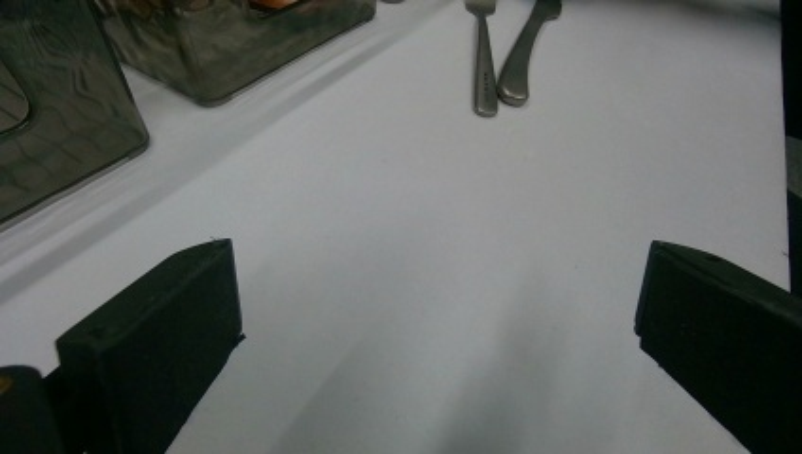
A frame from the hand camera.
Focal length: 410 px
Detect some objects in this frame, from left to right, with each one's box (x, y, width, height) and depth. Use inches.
transparent gray plastic bin: [0, 0, 148, 225]; 6.0 in
transparent gray plastic bin: [95, 0, 281, 106]; 7.4 in
metal fork: [465, 0, 32, 117]; 9.0 in
metal fork: [497, 0, 65, 106]; 9.2 in

